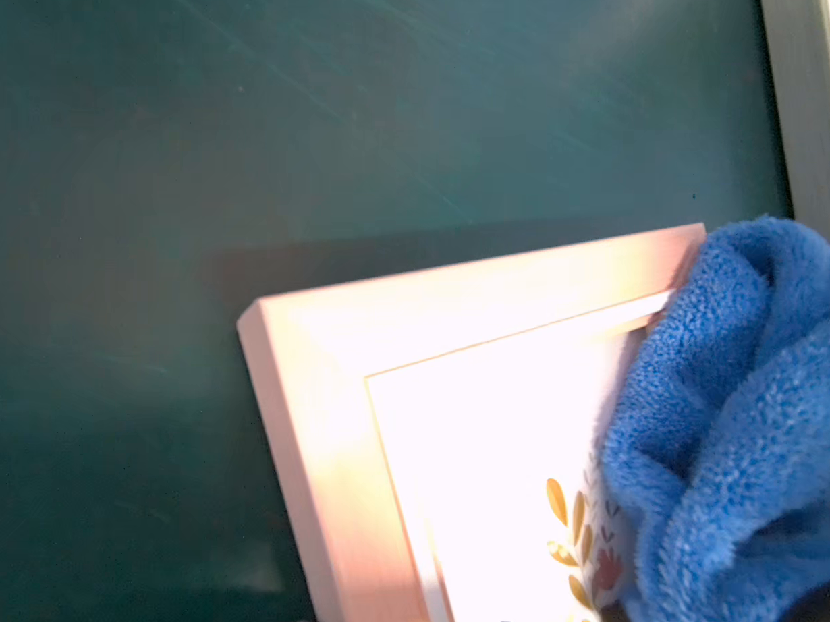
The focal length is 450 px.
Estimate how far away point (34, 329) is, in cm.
8.0
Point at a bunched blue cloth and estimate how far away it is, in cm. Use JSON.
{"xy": [750, 426], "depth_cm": 10.8}
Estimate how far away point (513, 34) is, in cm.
14.1
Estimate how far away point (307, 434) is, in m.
0.080
